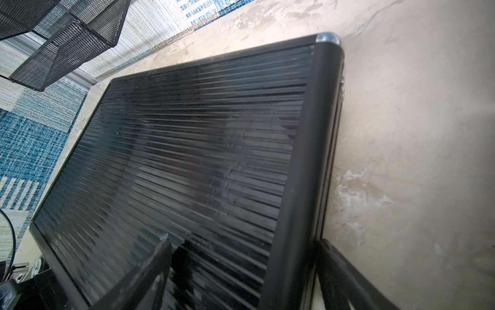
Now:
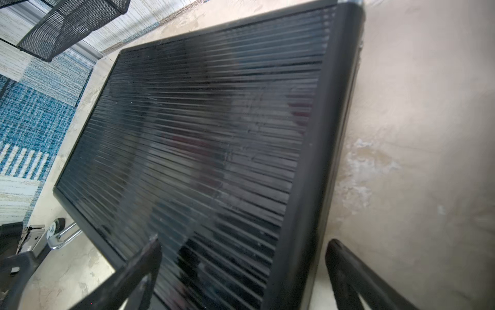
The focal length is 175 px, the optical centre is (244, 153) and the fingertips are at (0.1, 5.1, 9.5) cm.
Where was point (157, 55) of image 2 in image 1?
[147, 84]
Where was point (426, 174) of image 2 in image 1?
[418, 208]
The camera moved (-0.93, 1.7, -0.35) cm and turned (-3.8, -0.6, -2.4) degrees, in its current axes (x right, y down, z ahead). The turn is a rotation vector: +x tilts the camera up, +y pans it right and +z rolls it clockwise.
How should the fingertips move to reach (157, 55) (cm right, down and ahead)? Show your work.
Match in image 1: (147, 84)
Lens distortion: small, but non-square pixels can throw off triangulation
Depth ≈ 21.0 cm
Right of the camera ≈ -10.5 cm
Down from the camera ≈ -11.0 cm
Offset = (right, down, depth) - fingertips = (-10.5, -11.0, 21.0) - (0.1, 5.1, 9.5) = (-10.6, -16.1, 11.5) cm
Between the fingers? no
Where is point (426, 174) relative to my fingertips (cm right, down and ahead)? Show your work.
Match in image 1: (418, 208)
Lens distortion: small
Without the rotation = (418, 208) rotated by (3.8, 0.6, 2.4) degrees = (416, 203)
Disparity in y = 203 - 174 = 29 px
Pixels from centre = 203 - 153 = 50 px
Depth = (focal length × move down - pixels from centre × move ahead) / disparity = (175 × 1.7 - 50 × (-0.35)) / 29 = (297.5 - (-17.5)) / 29 = 315 / 29 = 10.9 cm
Right of the camera = (x - centre x) × depth / focal length = (426 - 244) × 10.9 / 175 = 11.3 cm
Down from the camera = (y - centre y) × depth / focal length = (174 - 153) × 10.9 / 175 = 1.3 cm
Offset = (right, down, depth) - fingertips = (11.3, 1.3, 10.9) - (0.1, 5.1, 9.5) = (11.2, -3.8, 1.4) cm
Between the fingers? no
